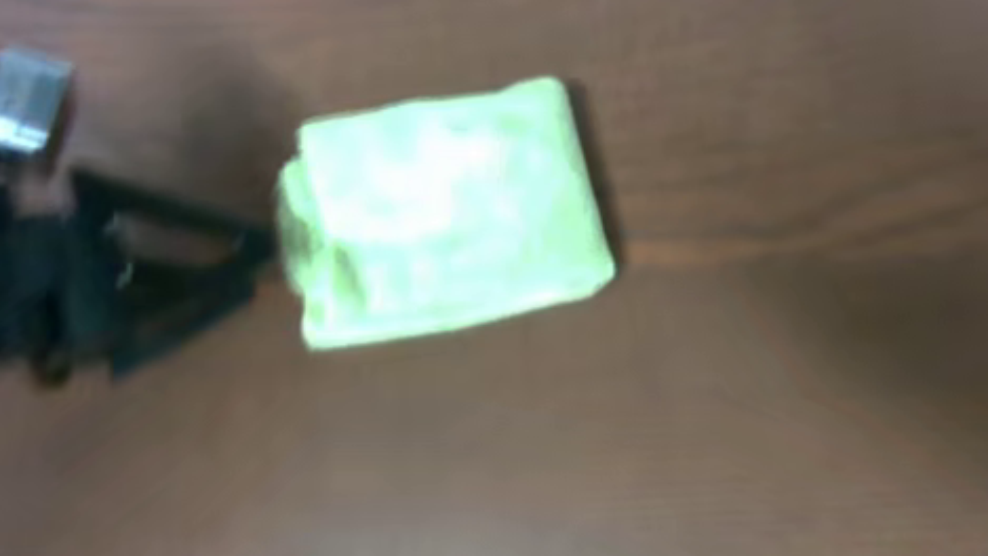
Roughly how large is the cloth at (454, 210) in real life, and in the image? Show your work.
Actual size ≈ 15.7 cm
Endpoints: (282, 243), (591, 185)
Size in pixels = √((591 - 282)² + (243 - 185)²) = 314 px
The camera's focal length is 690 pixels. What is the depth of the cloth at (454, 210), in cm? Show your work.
Depth = focal length × actual size / size in pixels = 690 × 15.7 / 314 = 34.5 cm
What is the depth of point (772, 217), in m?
0.339
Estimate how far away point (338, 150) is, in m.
0.317
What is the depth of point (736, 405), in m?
0.318
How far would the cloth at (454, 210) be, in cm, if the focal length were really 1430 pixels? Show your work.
Depth = focal length × actual size / size in pixels = 1430 × 15.7 / 314 = 71.5 cm
